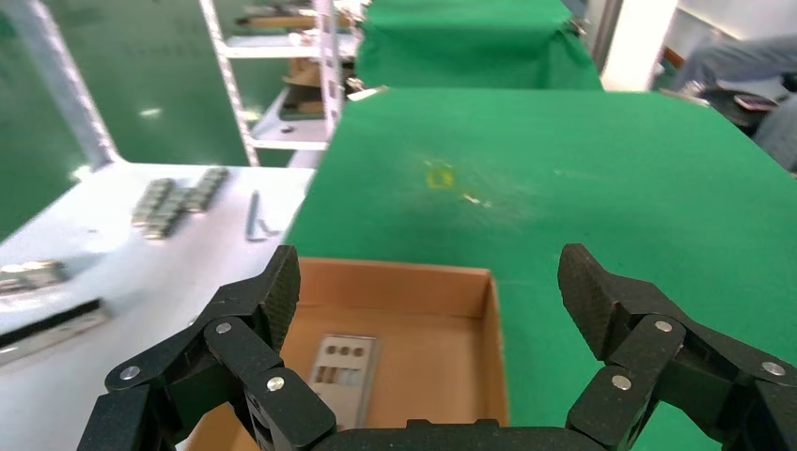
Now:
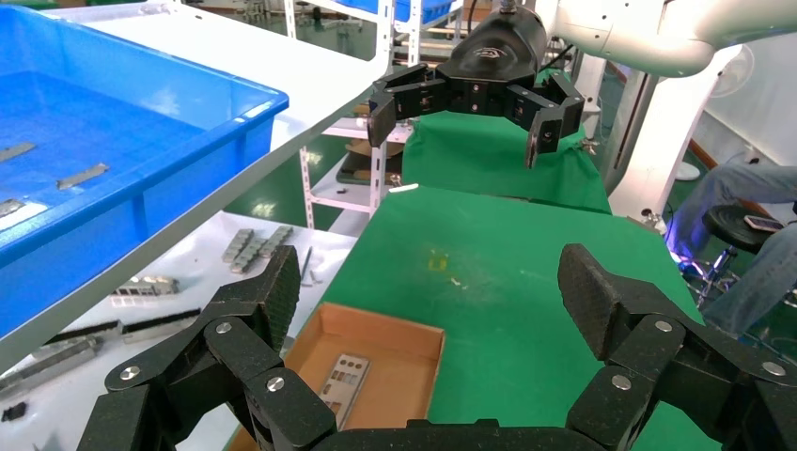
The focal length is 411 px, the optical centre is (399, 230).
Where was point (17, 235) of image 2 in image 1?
out of view
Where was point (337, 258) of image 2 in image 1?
[295, 199]
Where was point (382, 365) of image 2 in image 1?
[395, 342]
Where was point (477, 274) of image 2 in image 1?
[500, 185]
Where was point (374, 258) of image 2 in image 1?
[349, 184]
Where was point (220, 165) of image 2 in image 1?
out of view
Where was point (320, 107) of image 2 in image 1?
out of view
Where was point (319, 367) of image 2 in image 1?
[293, 364]
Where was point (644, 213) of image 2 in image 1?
hidden
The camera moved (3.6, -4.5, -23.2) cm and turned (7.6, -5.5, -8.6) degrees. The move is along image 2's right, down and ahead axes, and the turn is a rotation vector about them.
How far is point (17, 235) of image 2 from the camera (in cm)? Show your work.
In image 1: out of view, so can't triangulate
Depth by eye ≈ 21.4 cm
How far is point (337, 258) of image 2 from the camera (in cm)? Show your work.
In image 1: (295, 199)
Lens distortion: small
Without the rotation = (295, 199) rotated by (-7.6, 5.5, 8.6) degrees = (338, 242)
Disparity in y = 242 − 258 = -16 px
Pixels from centre = 242 − 230 = 12 px
Depth = (focal length × move down − pixels from centre × move ahead) / disparity = (411 × (-4.5) − 12 × (-23.2)) / (-16) = (-1849.5 − (-278.4)) / (-16) = -1571.1 / (-16) = 98.2 cm
